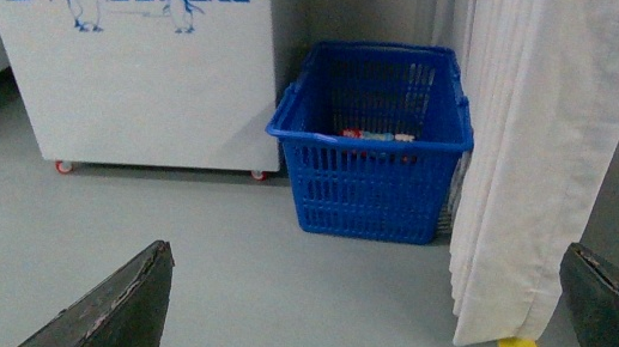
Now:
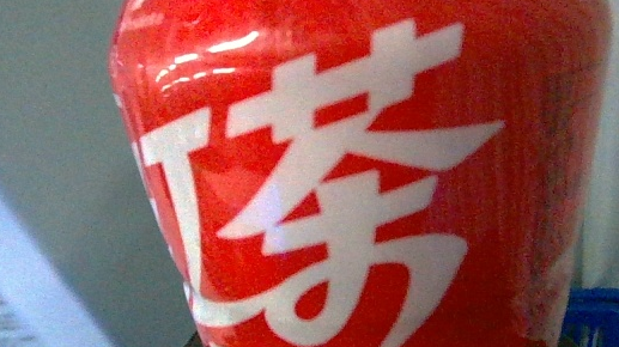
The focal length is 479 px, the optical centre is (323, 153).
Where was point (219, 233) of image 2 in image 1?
out of view
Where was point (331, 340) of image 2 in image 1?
out of view
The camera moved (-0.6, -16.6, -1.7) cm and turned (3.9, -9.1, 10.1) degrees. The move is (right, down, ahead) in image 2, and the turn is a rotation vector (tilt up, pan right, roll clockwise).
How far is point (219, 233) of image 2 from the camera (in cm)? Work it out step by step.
Match in image 1: out of view, so can't triangulate
Estimated depth: about 6.2 cm
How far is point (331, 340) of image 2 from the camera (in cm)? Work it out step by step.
Match in image 1: out of view, so can't triangulate
Estimated depth: about 6.0 cm
